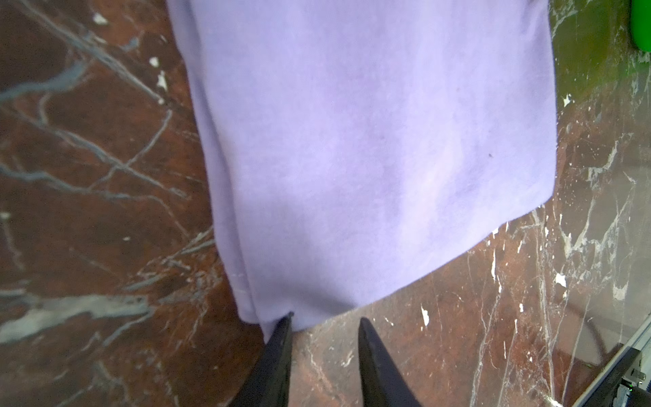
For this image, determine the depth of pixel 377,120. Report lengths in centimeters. Around 9.4 cm
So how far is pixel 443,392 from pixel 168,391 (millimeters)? Around 163 mm
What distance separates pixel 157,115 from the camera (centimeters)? Around 7.6 cm
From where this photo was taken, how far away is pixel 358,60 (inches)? Around 3.5 in
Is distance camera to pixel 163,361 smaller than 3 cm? No
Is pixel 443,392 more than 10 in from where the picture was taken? No
